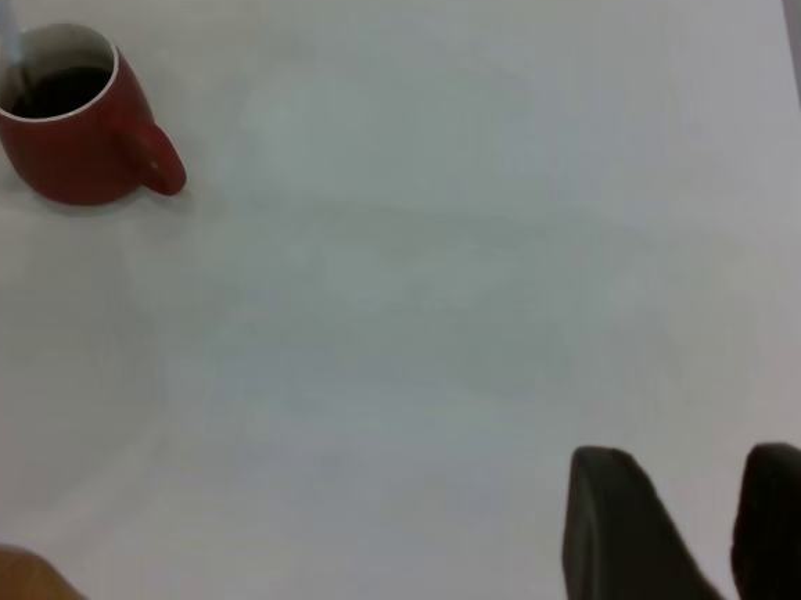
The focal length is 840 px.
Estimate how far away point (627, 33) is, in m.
0.663
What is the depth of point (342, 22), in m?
0.664
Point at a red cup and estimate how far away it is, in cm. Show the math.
Location: (90, 155)
Opposite edges: (11, 160), (140, 90)
Size in pixels = √((140 − 11)² + (160 − 90)²) = 147 px
Actual size ≈ 9.4 cm
Depth = focal length × actual size ÷ size in pixels = 840 × 9.4 ÷ 147 = 53.7 cm
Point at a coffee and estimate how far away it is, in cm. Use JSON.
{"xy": [60, 93], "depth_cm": 56.1}
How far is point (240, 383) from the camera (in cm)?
51.9
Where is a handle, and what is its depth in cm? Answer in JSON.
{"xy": [150, 150], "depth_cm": 53.4}
